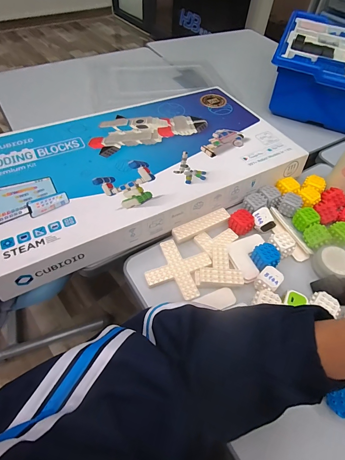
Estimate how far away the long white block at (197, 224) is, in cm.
46.2
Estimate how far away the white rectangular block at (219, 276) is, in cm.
40.6
